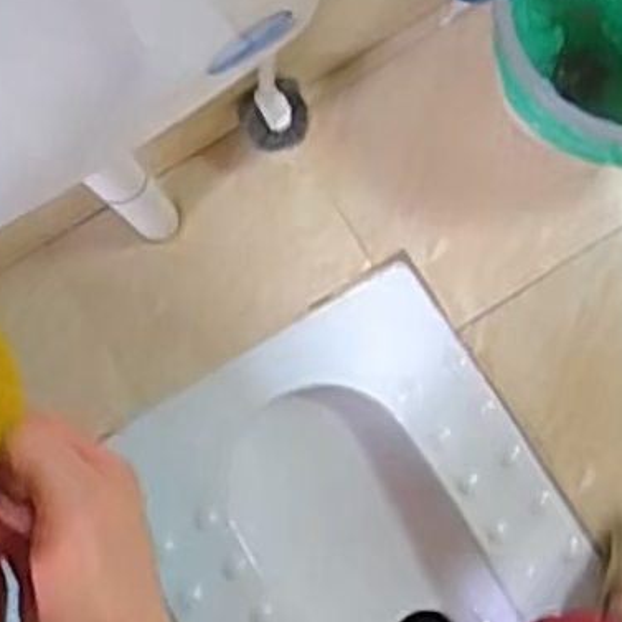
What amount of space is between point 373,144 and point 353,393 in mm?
279

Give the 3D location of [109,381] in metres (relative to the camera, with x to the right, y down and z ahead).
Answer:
(-0.220, 0.077, 1.185)

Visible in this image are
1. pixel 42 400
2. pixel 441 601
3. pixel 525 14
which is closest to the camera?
pixel 525 14

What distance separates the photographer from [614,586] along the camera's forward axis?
114.3 cm

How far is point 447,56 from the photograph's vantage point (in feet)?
3.950

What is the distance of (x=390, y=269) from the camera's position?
3.943ft

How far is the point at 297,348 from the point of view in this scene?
119.7 centimetres

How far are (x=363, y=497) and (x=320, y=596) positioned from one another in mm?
129

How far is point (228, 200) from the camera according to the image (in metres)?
1.193

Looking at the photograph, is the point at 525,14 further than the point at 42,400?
No

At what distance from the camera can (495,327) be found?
47.67 inches

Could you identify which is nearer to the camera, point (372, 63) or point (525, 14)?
point (525, 14)

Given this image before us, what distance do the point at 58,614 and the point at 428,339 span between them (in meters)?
0.869

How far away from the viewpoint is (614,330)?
121.1 cm

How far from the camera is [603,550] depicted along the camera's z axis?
3.825 feet

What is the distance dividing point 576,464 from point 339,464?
25.9 centimetres

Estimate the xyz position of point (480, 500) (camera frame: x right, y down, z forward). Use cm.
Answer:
(18.6, 20.7, 120.0)

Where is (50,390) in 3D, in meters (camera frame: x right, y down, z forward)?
(-0.284, 0.086, 1.181)

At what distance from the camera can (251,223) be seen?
1.197 metres

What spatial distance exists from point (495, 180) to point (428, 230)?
93mm

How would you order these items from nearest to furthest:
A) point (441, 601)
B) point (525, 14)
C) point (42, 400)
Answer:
point (525, 14), point (42, 400), point (441, 601)

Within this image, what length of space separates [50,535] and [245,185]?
860 mm
